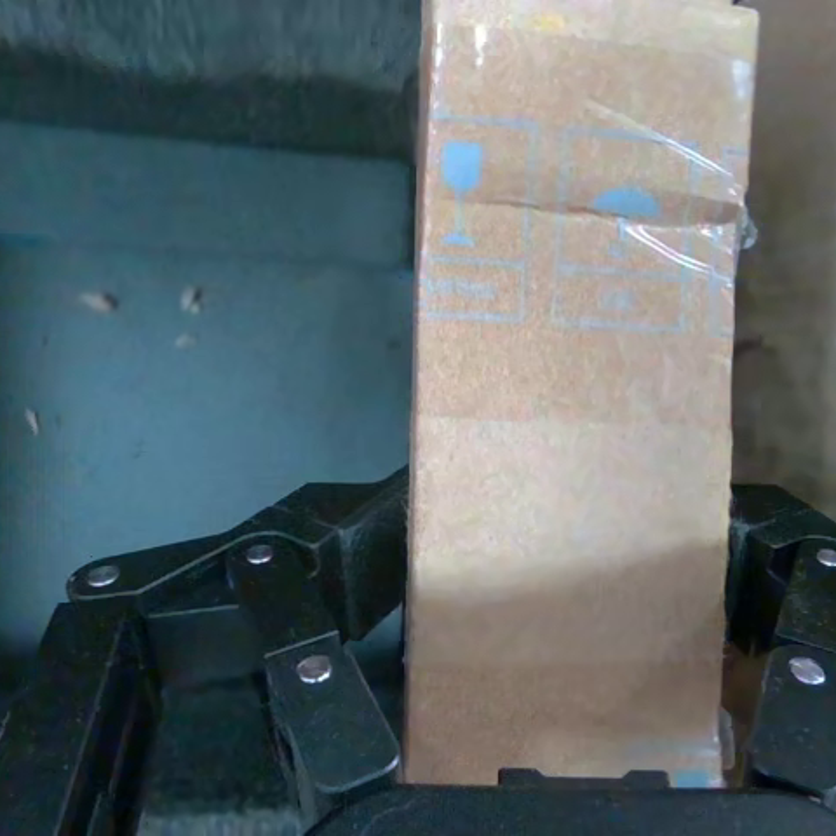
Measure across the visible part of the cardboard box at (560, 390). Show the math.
Real size: about 4.9 cm
Endpoints: (415, 384), (728, 398)
Size in the image = sqrt((728 - 415)^2 + (398 - 384)^2) = 313 px
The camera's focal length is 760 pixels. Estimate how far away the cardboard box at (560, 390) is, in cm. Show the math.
Distance = focal length * real size / size in the image = 760 * 4.9 / 313 = 11.9 cm
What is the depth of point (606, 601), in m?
0.120
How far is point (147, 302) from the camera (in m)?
0.291
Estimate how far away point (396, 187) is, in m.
0.299
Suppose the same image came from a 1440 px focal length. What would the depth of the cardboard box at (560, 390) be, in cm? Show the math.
Distance = focal length * real size / size in the image = 1440 * 4.9 / 313 = 22.5 cm
